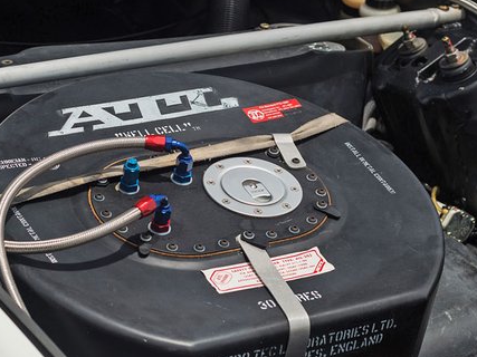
**Question:** How long does the circular fuel filler cap measure from end to end in centimetres? Format: JSON
**Answer:** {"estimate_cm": 12}

**Question:** What's the z-distance of the webbing strap at pixel (162,163) from the camera in centimetres? Format: JSON
**Answer:** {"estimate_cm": 195}

